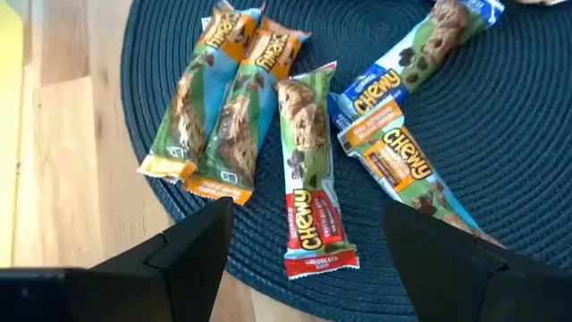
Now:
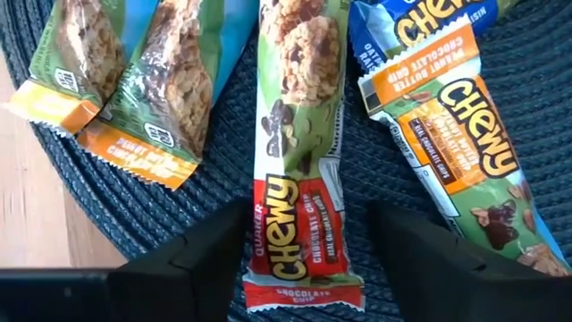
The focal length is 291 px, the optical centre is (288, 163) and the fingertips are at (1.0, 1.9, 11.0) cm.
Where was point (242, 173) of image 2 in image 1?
[275, 196]
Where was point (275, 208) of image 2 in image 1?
[299, 207]
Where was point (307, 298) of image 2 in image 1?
[325, 264]
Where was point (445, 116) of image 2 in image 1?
[387, 149]
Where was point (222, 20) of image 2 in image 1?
[259, 111]
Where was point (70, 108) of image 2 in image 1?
[180, 166]
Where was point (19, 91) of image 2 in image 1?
[144, 162]
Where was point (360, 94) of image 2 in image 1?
[339, 142]
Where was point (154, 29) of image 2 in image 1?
[222, 120]
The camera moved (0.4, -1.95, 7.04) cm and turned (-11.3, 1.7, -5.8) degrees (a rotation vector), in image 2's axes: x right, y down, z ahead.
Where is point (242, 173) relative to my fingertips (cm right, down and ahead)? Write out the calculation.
In image 1: (275, 196)
Lens distortion: small
Corrected for the turn = (275, 196) rotated by (11.3, -1.7, 5.8) degrees = (266, 137)
Shift in y = 137 - 173 = -36 px
Pixels from centre = 137 - 163 = -26 px
Depth = (focal length * move down - pixels from centre * move ahead) / shift = (291 * (-1.95) - (-26) * 7.04) / (-36) = (-567.45 - (-183.04)) / (-36) = -384.41 / (-36) = 10.7 cm
Right of the camera = (x - centre x) * depth / focal length = (242 - 288) * 10.7 / 291 = -1.7 cm
Down from the camera = (y - centre y) * depth / focal length = (173 - 163) * 10.7 / 291 = 0.4 cm
Offset = (right, down, depth) - fingertips = (-1.7, 0.4, 10.7) - (1.0, 1.9, 11.0) = (-2.7, -1.5, -0.3) cm
Would the fingertips close on that exact spot? maybe
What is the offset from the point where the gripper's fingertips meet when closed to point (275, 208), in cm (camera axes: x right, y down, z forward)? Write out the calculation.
In image 1: (299, 207)
Lens distortion: small
Corrected for the turn = (299, 207) rotated by (11.3, -1.7, 5.8) degrees = (289, 150)
Shift in y = 150 - 208 = -58 px
Pixels from centre = 150 - 163 = -13 px
Depth = (focal length * move down - pixels from centre * move ahead) / shift = (291 * (-1.95) - (-13) * 7.04) / (-58) = (-567.45 - (-91.52)) / (-58) = -475.93 / (-58) = 8.2 cm
Right of the camera = (x - centre x) * depth / focal length = (275 - 288) * 8.2 / 291 = -0.4 cm
Down from the camera = (y - centre y) * depth / focal length = (208 - 163) * 8.2 / 291 = 1.3 cm
Offset = (right, down, depth) - fingertips = (-0.4, 1.3, 8.2) - (1.0, 1.9, 11.0) = (-1.4, -0.6, -2.8) cm
Would the fingertips close on that exact spot? maybe
